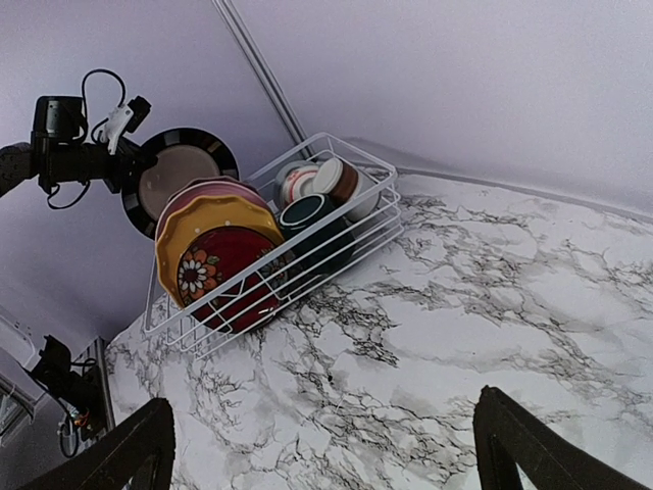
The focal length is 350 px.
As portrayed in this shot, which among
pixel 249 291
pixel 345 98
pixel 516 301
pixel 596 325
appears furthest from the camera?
pixel 345 98

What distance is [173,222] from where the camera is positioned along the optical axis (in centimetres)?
46.9

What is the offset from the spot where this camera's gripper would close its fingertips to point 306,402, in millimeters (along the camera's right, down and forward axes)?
(-16, 134, 284)

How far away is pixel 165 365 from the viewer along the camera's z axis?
0.540 m

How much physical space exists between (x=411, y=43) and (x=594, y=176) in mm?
330

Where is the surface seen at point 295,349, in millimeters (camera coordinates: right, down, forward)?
(-30, 141, 449)

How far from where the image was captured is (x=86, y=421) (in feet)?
1.605

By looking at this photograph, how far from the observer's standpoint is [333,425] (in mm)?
340

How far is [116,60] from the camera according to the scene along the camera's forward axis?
0.624 metres

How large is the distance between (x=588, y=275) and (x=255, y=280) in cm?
42.1

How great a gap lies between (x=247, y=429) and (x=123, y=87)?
2.372ft

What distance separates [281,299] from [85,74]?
0.652m

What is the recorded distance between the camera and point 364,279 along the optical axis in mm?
491

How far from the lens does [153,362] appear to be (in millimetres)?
564

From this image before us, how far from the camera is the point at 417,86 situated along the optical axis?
519 mm

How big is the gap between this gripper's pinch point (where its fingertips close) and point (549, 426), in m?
0.268

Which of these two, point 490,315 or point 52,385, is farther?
point 52,385

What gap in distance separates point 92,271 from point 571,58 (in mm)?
950

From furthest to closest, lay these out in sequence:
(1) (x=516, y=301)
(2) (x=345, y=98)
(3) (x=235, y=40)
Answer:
(3) (x=235, y=40)
(2) (x=345, y=98)
(1) (x=516, y=301)

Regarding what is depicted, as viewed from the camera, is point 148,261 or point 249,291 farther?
point 148,261

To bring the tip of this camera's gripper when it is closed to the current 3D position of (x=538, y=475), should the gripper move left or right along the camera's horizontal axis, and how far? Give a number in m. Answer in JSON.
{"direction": "right", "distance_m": 0.048}

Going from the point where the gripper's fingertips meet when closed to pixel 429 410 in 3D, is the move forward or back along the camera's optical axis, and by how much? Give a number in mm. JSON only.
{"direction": "forward", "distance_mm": 211}

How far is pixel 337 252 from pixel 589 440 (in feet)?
1.230

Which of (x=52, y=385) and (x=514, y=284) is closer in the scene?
(x=514, y=284)

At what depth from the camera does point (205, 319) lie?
1.554ft

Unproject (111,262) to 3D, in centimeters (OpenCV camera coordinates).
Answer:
(-47.8, 4.8, 71.8)

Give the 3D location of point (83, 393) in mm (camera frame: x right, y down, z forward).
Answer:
(-442, 284, 516)
